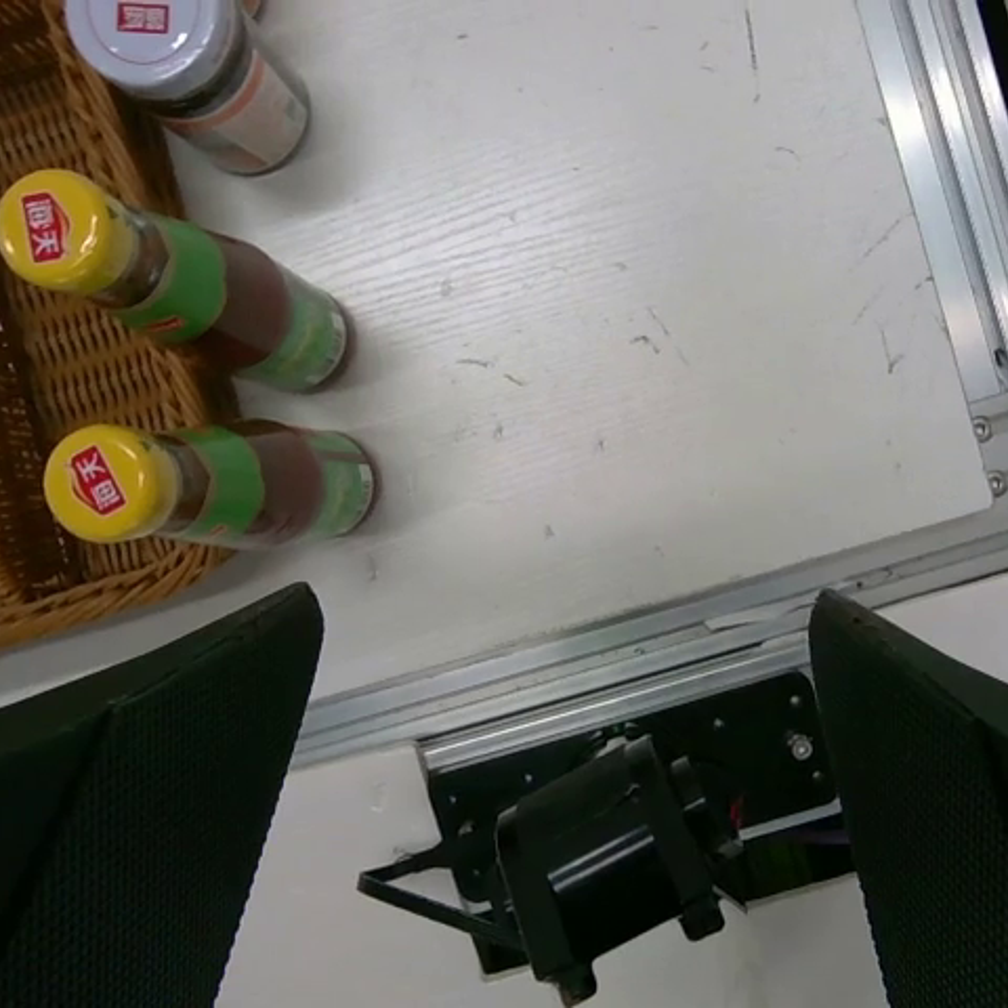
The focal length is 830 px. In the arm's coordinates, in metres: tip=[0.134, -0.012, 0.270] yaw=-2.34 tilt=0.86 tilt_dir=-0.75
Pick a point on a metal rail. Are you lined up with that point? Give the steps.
Metal rail: at (975, 253)
Going straight down, the gripper lands at: (598, 532)
Error right in the picture ≈ 0.193 m
Error up in the picture ≈ 0.145 m
Picture right, in the arm's axes = (cos(yaw), sin(yaw)) = (cos(-2.34), sin(-2.34)) = (-0.696, -0.718)
Picture up, in the arm's axes = (-sin(yaw), cos(yaw)) = (0.718, -0.696)
Move = error right × picture right + error up × picture up = 0.193 × (-0.696, -0.718) + 0.145 × (0.718, -0.696) = (-0.030, -0.239) m
Goal = tip + move = (0.134, -0.012) + (-0.030, -0.239) = (0.104, -0.251) m
Length of the move = √((-0.030)² + (-0.239)²) = 0.241 m
Lined up (within 0.02 m)? 0.241 ≥ 0.02, so no
